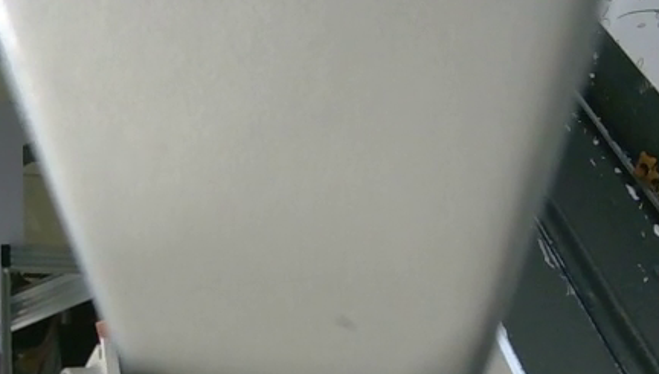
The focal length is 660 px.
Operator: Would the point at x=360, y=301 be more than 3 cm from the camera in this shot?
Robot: yep
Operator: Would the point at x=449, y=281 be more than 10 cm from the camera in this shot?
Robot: nope
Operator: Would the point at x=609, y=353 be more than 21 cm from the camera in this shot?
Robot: nope
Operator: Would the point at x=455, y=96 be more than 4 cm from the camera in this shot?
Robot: yep
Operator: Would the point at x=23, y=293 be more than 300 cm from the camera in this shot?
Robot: nope
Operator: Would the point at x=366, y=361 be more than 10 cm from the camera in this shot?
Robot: nope
